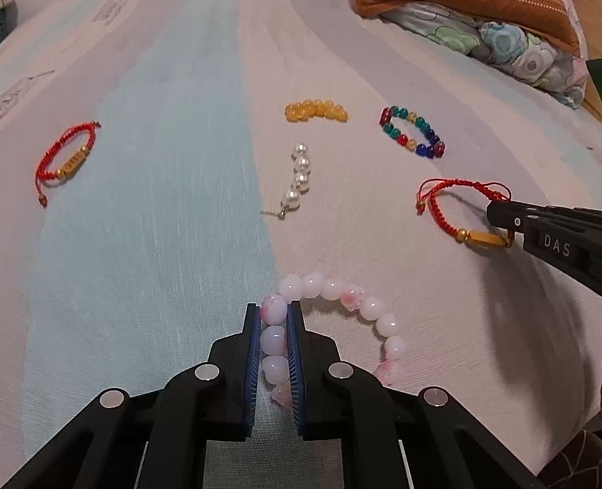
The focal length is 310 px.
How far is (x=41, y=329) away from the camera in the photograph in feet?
0.380

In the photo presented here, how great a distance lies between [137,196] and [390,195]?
16.9 centimetres

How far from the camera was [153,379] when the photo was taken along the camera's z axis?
118mm

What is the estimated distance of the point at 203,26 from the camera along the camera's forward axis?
456 mm

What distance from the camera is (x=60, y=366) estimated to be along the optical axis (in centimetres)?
10.9

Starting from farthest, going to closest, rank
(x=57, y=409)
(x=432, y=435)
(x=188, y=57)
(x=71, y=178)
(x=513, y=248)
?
(x=188, y=57)
(x=513, y=248)
(x=71, y=178)
(x=57, y=409)
(x=432, y=435)

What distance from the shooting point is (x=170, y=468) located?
42 mm

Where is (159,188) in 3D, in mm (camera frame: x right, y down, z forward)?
(-90, -36, 180)

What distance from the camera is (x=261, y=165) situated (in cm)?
20.3

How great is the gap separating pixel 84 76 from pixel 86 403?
1.373 ft

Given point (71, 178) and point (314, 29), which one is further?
point (314, 29)

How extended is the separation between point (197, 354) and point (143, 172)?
13.0 cm

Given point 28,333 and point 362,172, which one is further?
point 362,172

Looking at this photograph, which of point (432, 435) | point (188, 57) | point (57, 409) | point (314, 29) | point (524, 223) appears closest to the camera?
point (432, 435)

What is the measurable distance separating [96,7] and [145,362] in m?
1.071

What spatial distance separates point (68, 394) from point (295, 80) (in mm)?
341

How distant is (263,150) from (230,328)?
0.130 metres

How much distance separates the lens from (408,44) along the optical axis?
547mm

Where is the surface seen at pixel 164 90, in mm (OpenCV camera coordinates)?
(-139, -161, 267)

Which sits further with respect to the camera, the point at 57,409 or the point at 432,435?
the point at 57,409

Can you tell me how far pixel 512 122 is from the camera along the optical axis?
1.164ft

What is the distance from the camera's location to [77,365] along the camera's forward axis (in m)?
0.112

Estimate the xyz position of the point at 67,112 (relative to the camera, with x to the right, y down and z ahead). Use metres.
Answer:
(-0.244, -0.142, 0.234)
